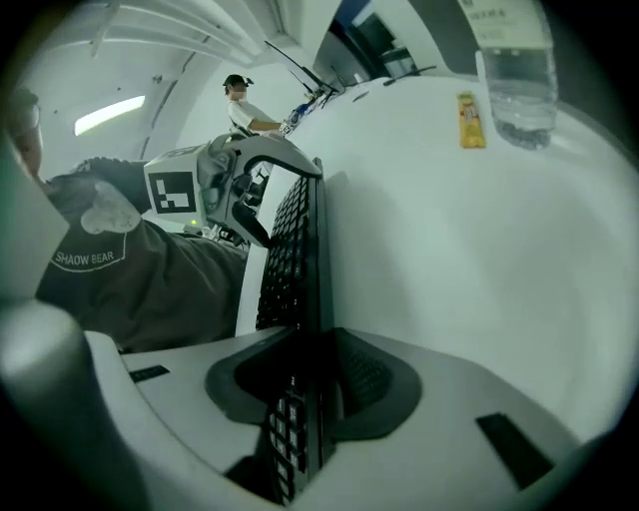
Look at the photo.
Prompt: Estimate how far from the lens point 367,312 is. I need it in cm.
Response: 11.2cm.

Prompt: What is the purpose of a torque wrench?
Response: A torque wrench is used to tighten a fastener to a specified torque.

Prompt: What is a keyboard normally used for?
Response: A keyboard is normally used for typing text and commands into a computer.

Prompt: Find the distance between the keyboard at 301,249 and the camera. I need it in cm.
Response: 15.0cm.

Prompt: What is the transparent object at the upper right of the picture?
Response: A plastic bottle.

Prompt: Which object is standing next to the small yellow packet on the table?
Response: A clear plastic bottle.

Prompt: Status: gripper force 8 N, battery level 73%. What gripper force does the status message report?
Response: 8 N.

